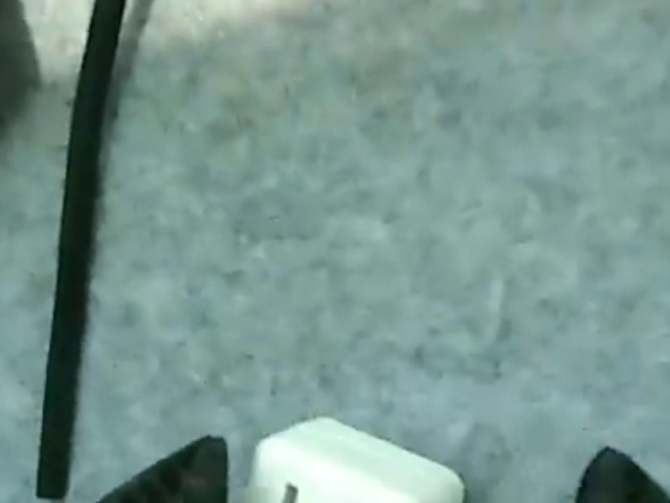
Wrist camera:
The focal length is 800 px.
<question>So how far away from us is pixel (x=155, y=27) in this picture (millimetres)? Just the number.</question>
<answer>142</answer>
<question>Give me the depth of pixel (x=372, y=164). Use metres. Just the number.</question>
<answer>0.139</answer>
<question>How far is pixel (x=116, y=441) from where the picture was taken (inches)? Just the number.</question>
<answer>5.9</answer>
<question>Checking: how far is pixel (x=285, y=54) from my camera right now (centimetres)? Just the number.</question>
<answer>13.9</answer>
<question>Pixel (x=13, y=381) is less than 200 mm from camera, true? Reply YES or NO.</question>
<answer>YES</answer>
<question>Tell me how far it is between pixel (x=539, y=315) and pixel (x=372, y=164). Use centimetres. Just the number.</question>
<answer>3.8</answer>
